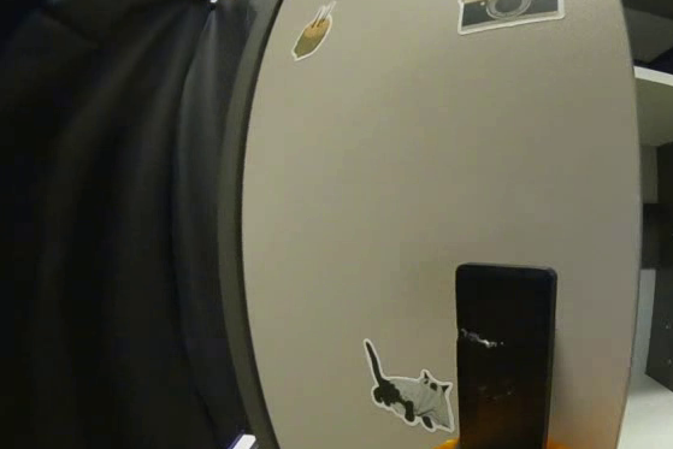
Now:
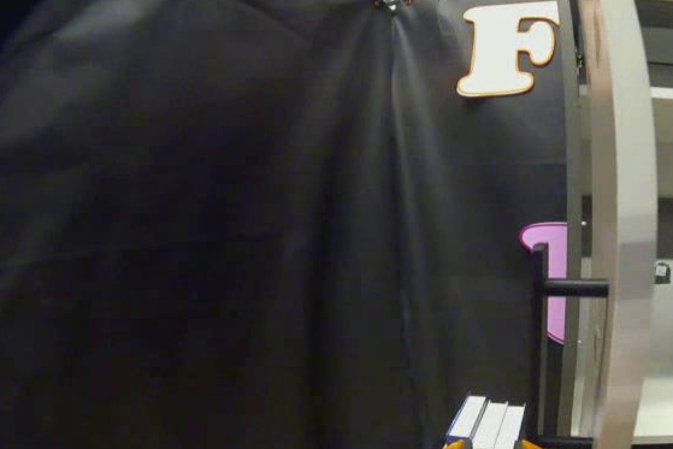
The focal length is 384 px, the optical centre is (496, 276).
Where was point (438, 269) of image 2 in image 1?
[213, 289]
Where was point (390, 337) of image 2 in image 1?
[177, 367]
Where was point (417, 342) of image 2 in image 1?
[203, 371]
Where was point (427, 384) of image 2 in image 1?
[223, 417]
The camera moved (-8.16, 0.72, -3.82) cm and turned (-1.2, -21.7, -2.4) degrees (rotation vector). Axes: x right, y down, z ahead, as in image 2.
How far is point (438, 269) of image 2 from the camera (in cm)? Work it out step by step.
In image 1: (213, 289)
Lens distortion: too large to triangulate
Depth by eye: about 42.4 cm
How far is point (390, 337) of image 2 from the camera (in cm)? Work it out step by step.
In image 1: (177, 367)
Lens distortion: too large to triangulate
Depth by eye: about 42.8 cm
